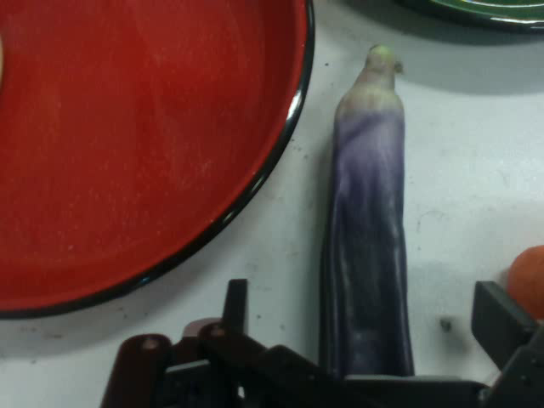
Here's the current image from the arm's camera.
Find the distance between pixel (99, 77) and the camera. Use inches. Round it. 10 in
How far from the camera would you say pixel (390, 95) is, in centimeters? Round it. 20 cm
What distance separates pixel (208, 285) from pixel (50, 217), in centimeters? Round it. 8 cm
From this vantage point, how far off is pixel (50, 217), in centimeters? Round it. 24 cm
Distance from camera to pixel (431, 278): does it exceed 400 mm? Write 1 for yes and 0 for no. 0
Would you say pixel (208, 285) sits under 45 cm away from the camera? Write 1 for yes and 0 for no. 1
